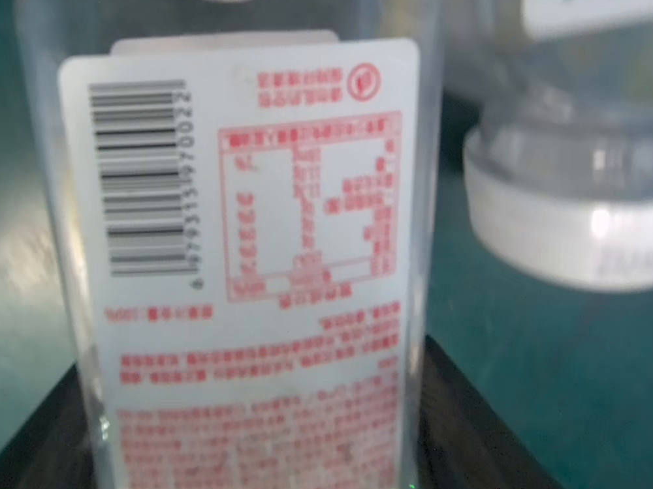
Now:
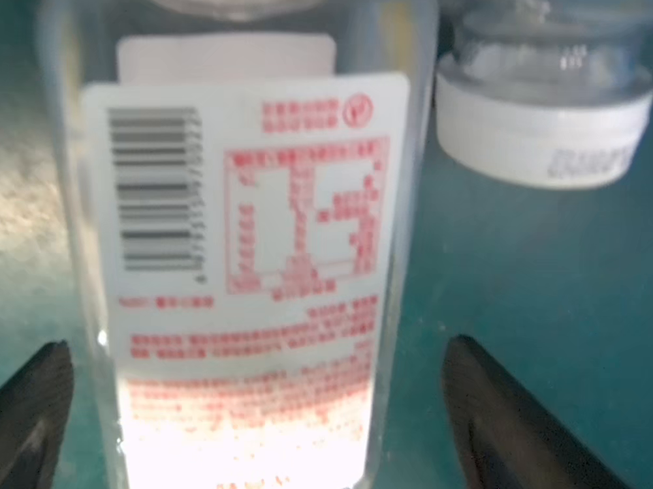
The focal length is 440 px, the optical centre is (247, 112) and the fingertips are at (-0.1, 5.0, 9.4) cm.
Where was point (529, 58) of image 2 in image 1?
[562, 154]
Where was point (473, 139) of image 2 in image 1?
[513, 234]
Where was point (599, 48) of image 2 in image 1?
[640, 141]
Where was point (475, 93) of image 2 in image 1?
[510, 186]
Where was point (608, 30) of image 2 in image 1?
[647, 123]
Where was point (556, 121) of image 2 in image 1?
[601, 216]
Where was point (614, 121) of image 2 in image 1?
out of view
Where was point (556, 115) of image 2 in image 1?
[600, 210]
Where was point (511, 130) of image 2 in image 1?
[553, 226]
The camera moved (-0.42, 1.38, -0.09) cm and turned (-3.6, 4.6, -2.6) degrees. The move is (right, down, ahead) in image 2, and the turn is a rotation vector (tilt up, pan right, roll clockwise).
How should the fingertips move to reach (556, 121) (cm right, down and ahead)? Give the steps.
Match in image 1: (601, 216)
Lens distortion: small
Corrected for the turn = (601, 216) rotated by (3.6, -4.6, 2.6) degrees = (538, 196)
Parallax in y = 196 - 121 = 75 px
Pixels from centre = 196 - 112 = 84 px
Depth = (focal length * move down - pixels from centre * move ahead) / parallax = (440 * 1.38 - 84 * (-0.09)) / 75 = (607.2 - (-7.56)) / 75 = 614.76 / 75 = 8.2 cm
Right of the camera = (x - centre x) * depth / focal length = (556 - 247) * 8.2 / 440 = 5.8 cm
Down from the camera = (y - centre y) * depth / focal length = (121 - 112) * 8.2 / 440 = 0.2 cm
From the fingertips = (right, down, depth) - fingertips = (5.8, 0.2, 8.2) - (-0.1, 5.0, 9.4) = (5.9, -4.8, -1.2) cm
If I closed now, would that point be between the fingertips? no
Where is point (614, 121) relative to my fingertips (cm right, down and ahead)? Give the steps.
Match in image 1: out of view, so can't triangulate
Depth ~ 8.7 cm
Right of the camera = (x - centre x) * depth / focal length = (614 - 247) * 8.7 / 440 = 7.3 cm
Down from the camera = (y - centre y) * depth / focal length = (121 - 112) * 8.7 / 440 = 0.2 cm
From the fingertips = (right, down, depth) - fingertips = (7.3, 0.2, 8.7) - (-0.1, 5.0, 9.4) = (7.4, -4.8, -0.7) cm
If I closed now, would that point be between the fingertips? no
